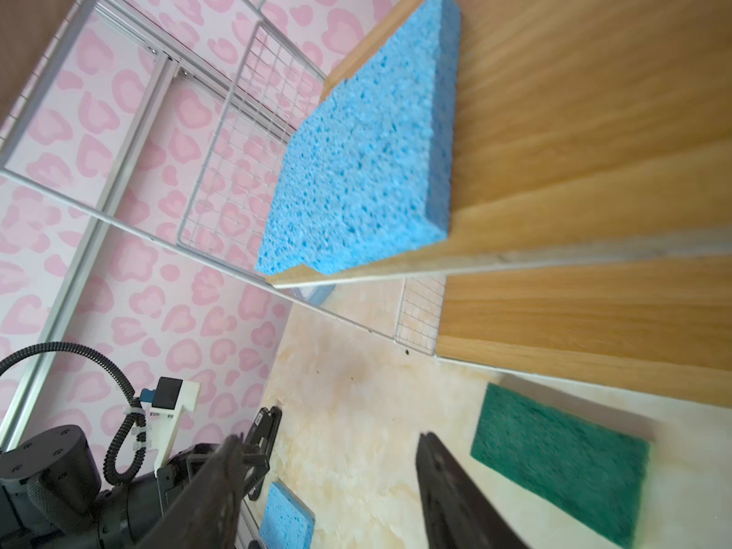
Question: Work out how much the end effector should move sideways and vertically to point at the blue sponges @ [361, 157].
Answer: Jog 2 cm to the right and 7 cm up.

Question: Along the approach axis only, how far from the fingertips to the blue sponges @ [361, 157]?
Answer: Approx. 10 cm.

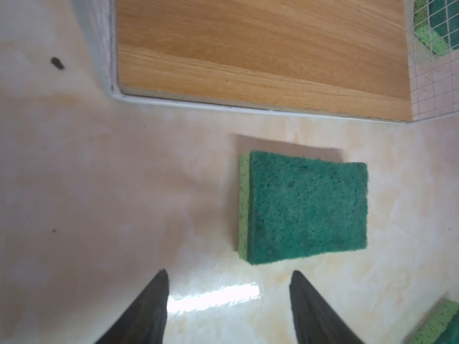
Question: Work out how much the end effector should move sideways and vertically to point at the green sponge @ [306, 208].
Answer: Jog 6 cm to the right and 0 cm up.

Question: Along the approach axis only, how far from the fingertips to the green sponge @ [306, 208]?
Answer: Approx. 5 cm.

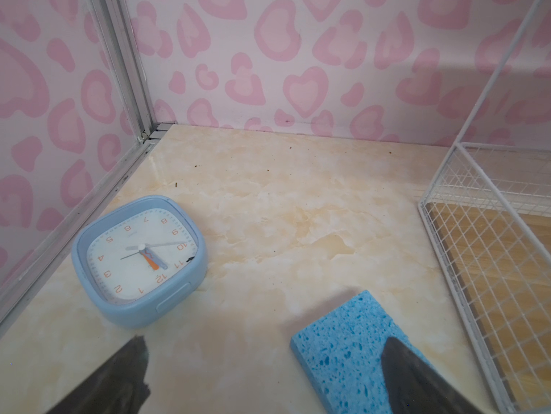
Question: Work out how much the end effector should move sideways and vertically to point at the blue sponge @ [348, 356].
Answer: Jog 6 cm to the right and 7 cm down.

Question: Along the approach axis only, how far from the fingertips to the blue sponge @ [348, 356]?
Answer: Approx. 5 cm.

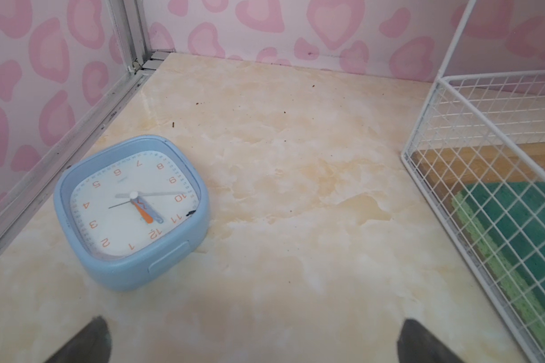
Question: Along the approach axis only, how far from the fingertips to the light-blue clock @ [131, 212]?
Answer: Approx. 10 cm.

